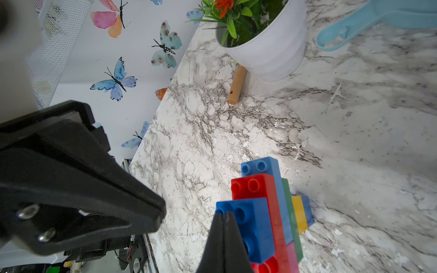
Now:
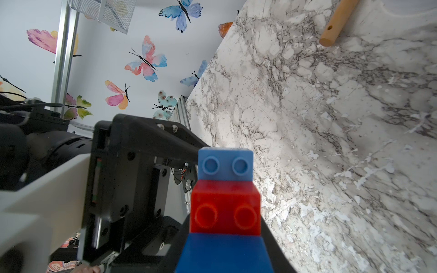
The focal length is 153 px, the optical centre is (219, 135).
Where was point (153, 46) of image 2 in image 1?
hidden
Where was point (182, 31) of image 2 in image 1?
[118, 100]
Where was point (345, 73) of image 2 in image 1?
[250, 122]
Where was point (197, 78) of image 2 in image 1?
[141, 138]
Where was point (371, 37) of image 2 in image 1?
[258, 96]
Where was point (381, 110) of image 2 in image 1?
[276, 146]
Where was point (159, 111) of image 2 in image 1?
hidden
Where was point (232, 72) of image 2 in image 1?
[170, 130]
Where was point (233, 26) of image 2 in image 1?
[167, 91]
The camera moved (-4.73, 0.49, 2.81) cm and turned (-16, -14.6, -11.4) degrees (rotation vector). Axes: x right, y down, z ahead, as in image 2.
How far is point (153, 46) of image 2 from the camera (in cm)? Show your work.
Same point in image 1: hidden, so can't triangulate
Estimated depth ≈ 54.6 cm
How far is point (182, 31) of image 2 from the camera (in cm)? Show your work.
Same point in image 1: (118, 100)
Lens distortion: small, but non-square pixels can throw off triangulation
Estimated depth ≈ 54.2 cm
